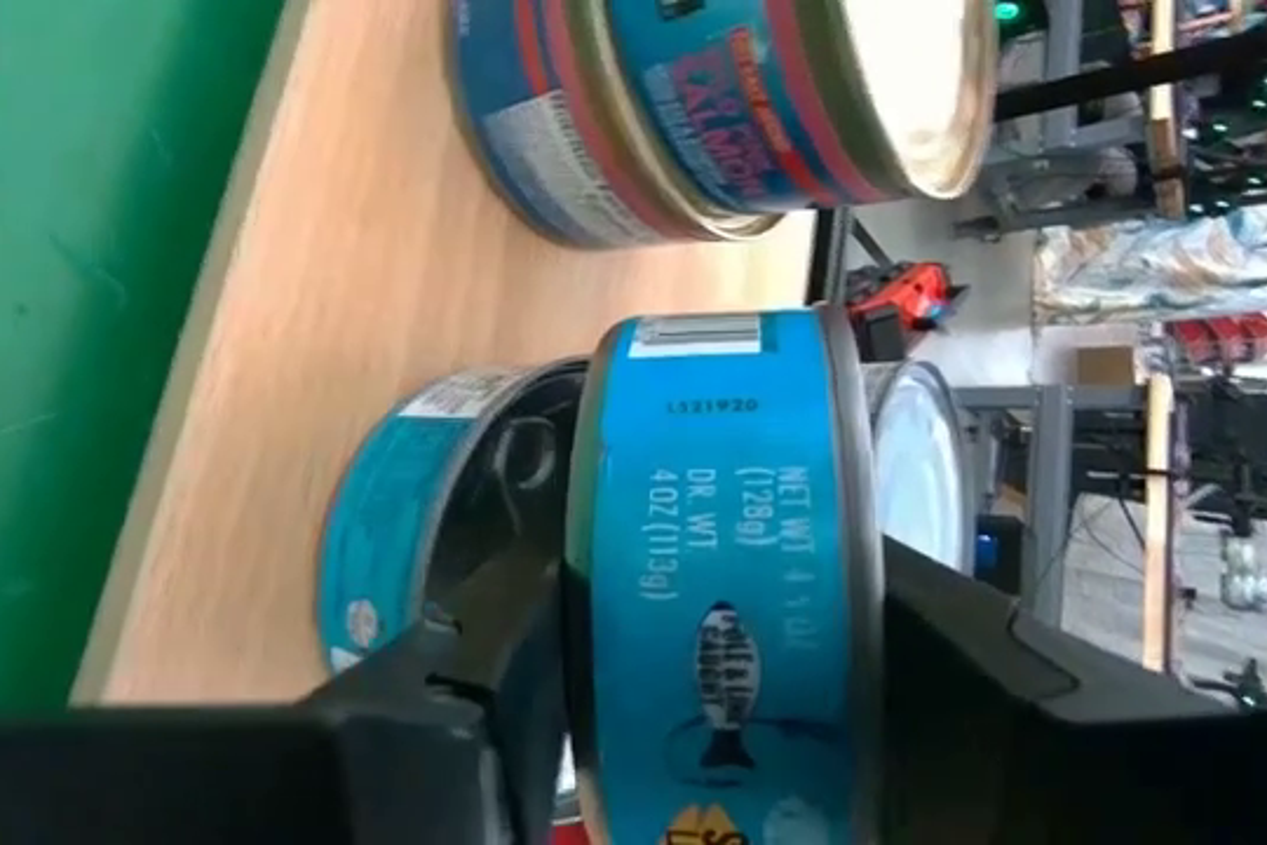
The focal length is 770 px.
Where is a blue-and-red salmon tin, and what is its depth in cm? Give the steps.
Position in the image: (723, 548)
Edge pixels: (564, 578), (880, 574)
Apparent size = sqrt((880 - 564)^2 + (578 - 574)^2) = 316 px
True size: about 3.4 cm
Depth = focal length * true size / apparent size = 770 * 3.4 / 316 = 8.3 cm
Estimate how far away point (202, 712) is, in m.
0.036
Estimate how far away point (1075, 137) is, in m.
2.572
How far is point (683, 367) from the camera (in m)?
0.096
